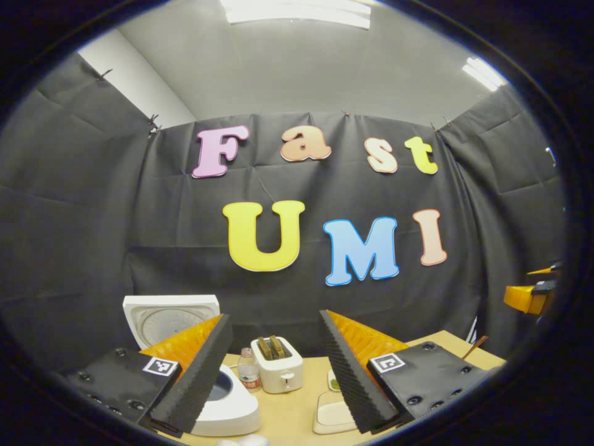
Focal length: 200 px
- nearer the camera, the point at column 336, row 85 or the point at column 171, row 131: The point at column 171, row 131
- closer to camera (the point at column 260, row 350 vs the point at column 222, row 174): The point at column 260, row 350
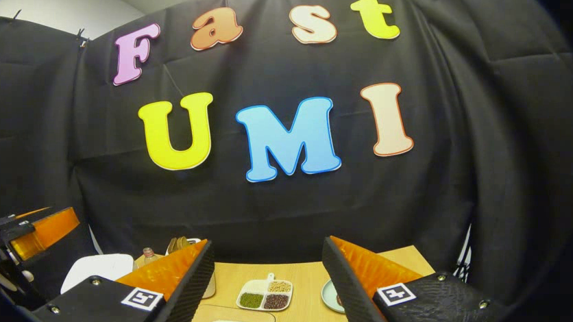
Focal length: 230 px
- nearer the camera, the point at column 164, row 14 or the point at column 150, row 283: The point at column 150, row 283
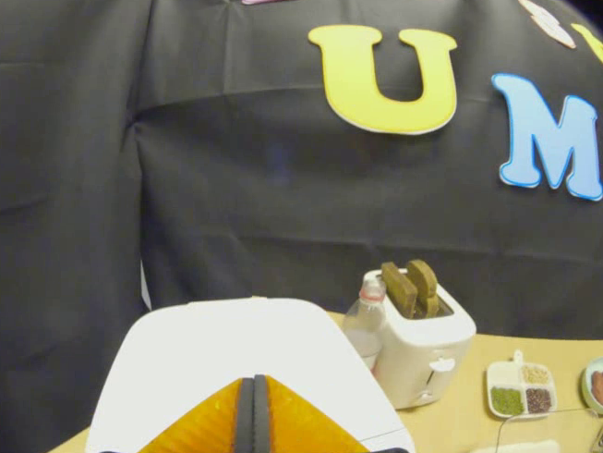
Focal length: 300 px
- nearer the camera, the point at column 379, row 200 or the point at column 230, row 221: The point at column 379, row 200
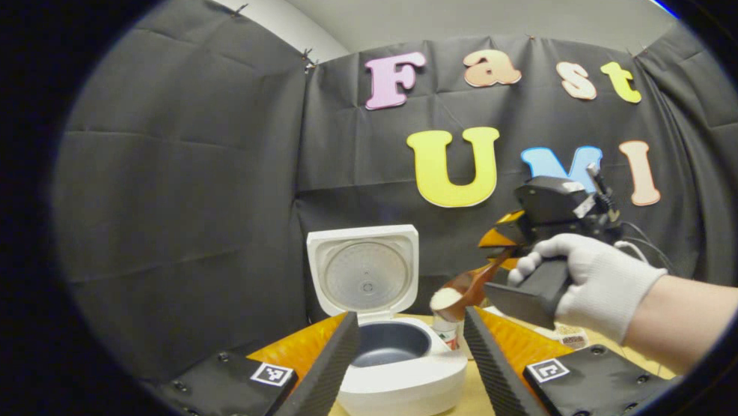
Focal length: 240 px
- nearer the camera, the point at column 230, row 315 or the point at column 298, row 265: The point at column 230, row 315
